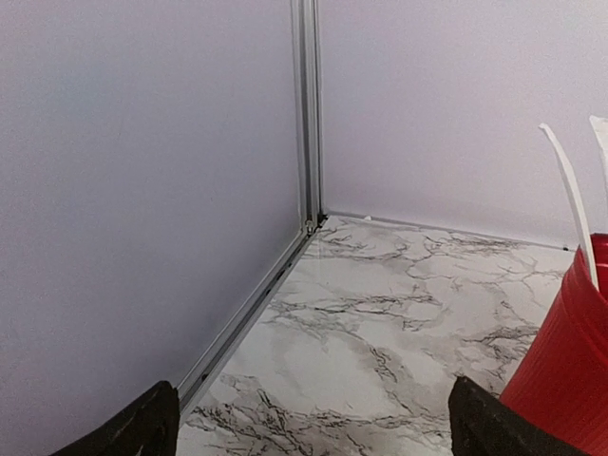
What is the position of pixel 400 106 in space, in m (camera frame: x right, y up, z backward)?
(0.131, 0.184, -0.427)

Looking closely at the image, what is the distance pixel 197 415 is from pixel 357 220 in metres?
0.351

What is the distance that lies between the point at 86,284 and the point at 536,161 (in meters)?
0.544

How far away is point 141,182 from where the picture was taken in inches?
8.76

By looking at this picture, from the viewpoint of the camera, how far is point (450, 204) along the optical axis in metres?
0.466

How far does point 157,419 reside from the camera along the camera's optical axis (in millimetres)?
77

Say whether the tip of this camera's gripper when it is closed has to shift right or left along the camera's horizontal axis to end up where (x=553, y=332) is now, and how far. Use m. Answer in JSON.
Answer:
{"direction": "right", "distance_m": 0.123}

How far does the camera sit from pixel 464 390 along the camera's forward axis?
82 mm

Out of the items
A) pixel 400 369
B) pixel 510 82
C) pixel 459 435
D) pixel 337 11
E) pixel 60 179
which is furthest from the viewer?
pixel 337 11

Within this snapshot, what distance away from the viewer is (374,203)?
0.515m

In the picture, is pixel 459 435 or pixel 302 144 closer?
pixel 459 435

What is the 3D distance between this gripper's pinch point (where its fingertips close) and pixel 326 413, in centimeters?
14.8

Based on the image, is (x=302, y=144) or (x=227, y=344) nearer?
(x=227, y=344)

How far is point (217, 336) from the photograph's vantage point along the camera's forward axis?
1.143 feet

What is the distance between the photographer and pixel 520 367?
162 millimetres

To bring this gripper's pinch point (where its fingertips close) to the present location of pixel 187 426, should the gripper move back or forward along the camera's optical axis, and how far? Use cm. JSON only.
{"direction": "forward", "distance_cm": 11.1}

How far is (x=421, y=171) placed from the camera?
46.1 cm

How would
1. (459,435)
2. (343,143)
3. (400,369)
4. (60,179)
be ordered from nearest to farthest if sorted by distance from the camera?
(459,435) → (60,179) → (400,369) → (343,143)

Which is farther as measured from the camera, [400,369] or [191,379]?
[191,379]

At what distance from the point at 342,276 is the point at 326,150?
22.8 cm

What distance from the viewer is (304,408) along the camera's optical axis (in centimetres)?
22.0

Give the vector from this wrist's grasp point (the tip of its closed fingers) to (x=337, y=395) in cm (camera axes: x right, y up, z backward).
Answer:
(2.1, -7.4, -13.7)

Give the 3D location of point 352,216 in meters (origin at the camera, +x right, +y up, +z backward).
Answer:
(0.073, 0.030, -0.540)

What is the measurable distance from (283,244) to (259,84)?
0.237m

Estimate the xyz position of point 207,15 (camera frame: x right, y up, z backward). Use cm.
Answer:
(-9.7, 20.6, -24.5)

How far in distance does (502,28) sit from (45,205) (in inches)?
20.53

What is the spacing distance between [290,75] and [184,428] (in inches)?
17.40
